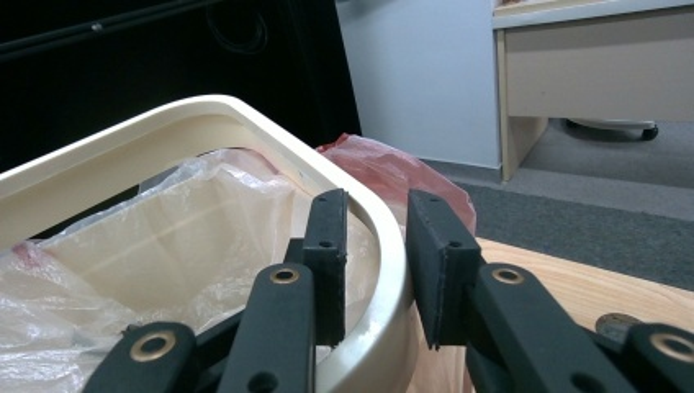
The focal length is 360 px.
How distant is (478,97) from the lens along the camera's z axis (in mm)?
1467

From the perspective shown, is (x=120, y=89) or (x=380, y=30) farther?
(x=380, y=30)

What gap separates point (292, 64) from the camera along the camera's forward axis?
1.60 m

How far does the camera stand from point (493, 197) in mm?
1558

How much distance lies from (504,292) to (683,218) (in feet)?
5.19

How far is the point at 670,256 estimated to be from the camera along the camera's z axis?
1.09 metres

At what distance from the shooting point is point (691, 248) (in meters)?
1.10

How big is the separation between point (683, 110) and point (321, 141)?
1.32 metres

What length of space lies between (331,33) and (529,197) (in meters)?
1.07

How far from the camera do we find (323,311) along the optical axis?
0.250 ft

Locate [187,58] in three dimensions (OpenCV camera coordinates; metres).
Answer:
(-0.591, -0.516, 1.321)

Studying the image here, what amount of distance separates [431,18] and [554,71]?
0.50 metres

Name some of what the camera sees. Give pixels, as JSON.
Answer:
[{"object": "clear liner", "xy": [156, 244]}]

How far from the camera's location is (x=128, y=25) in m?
1.12

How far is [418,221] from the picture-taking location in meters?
0.09

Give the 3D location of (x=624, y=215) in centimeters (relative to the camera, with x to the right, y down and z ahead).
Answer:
(100.4, 6.9, 127.1)

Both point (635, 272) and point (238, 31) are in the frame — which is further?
point (238, 31)
